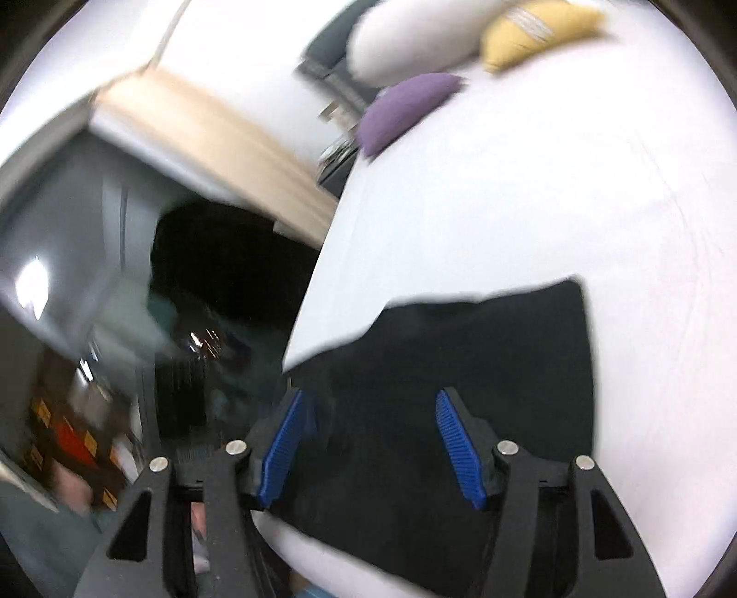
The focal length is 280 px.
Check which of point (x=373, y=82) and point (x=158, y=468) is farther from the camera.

Point (x=373, y=82) is deeper.

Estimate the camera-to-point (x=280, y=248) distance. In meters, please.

Depth: 1.61 m.

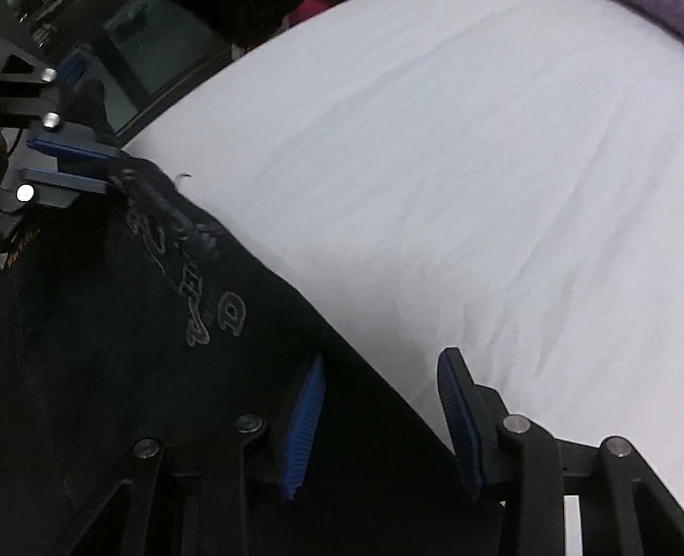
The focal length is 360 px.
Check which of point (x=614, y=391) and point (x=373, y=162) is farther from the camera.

Point (x=373, y=162) is deeper.

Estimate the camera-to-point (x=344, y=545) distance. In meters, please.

Depth: 0.11 m.

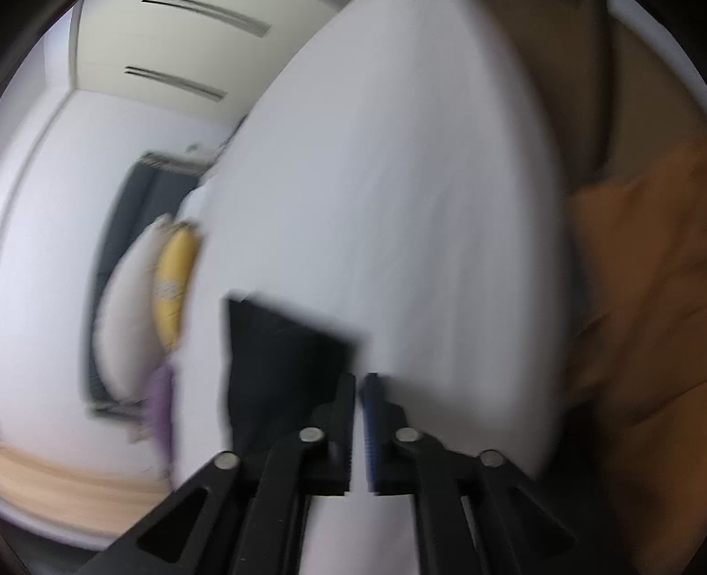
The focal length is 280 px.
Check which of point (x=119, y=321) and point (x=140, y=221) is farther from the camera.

Point (x=140, y=221) is deeper.

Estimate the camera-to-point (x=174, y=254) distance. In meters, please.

Depth: 0.94 m.

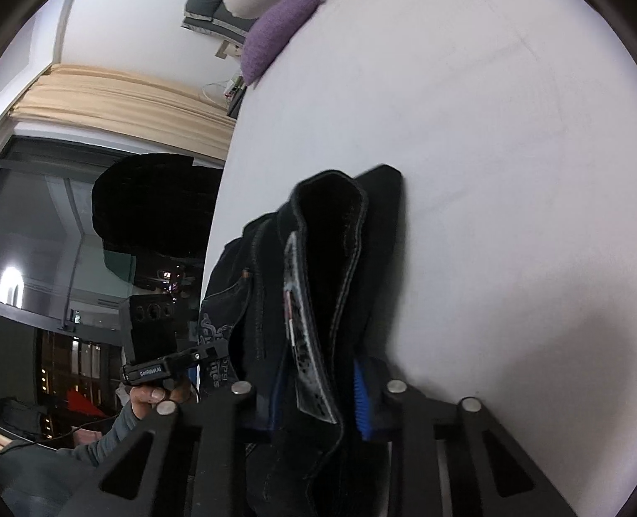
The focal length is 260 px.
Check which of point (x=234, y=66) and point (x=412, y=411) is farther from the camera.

Point (x=234, y=66) is deeper.

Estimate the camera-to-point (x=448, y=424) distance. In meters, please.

Depth: 0.06 m.

